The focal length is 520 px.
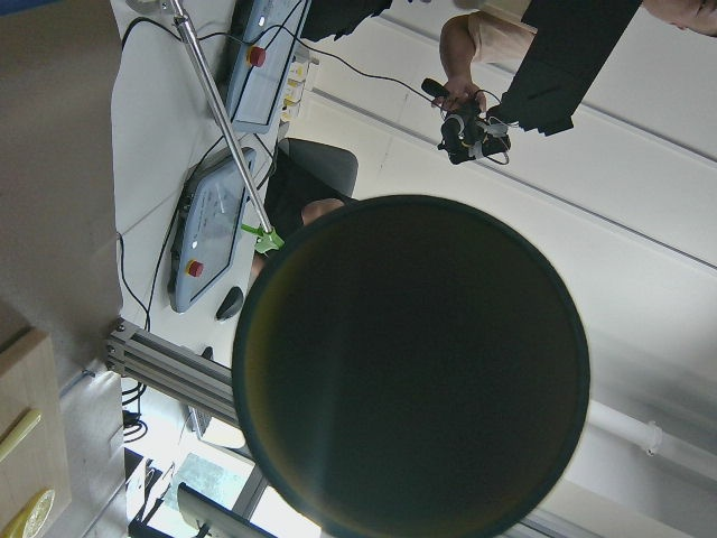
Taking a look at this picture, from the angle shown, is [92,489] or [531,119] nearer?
[92,489]

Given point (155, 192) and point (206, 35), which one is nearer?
point (206, 35)

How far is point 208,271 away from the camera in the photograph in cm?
106.7

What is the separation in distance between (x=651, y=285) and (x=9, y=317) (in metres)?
2.666

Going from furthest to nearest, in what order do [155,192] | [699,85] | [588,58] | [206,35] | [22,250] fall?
[699,85] > [588,58] > [155,192] > [206,35] > [22,250]

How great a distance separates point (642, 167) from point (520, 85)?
158.4 cm

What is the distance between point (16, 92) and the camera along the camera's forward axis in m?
0.331

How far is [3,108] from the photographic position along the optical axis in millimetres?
327

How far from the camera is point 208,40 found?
0.740 meters

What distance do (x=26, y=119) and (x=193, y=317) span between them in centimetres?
88.1

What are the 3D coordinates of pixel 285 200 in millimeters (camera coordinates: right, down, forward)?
(-245, -237, 1723)

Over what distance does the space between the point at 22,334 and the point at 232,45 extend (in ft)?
1.790

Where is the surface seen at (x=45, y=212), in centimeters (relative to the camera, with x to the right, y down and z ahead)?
(-24.6, -4.7, 40.8)

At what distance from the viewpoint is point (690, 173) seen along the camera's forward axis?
7.076 feet

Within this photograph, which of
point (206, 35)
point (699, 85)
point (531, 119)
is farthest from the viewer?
point (699, 85)

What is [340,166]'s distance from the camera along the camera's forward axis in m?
1.774

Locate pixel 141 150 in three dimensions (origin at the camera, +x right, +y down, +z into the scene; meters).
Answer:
(-0.292, -0.163, 0.700)

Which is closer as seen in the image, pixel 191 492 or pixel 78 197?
pixel 78 197

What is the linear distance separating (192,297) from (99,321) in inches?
18.85

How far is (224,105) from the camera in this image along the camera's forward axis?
82.7 centimetres

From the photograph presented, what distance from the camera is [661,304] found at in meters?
2.530

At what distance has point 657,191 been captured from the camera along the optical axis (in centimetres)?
223.7

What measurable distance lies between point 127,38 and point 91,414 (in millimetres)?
447
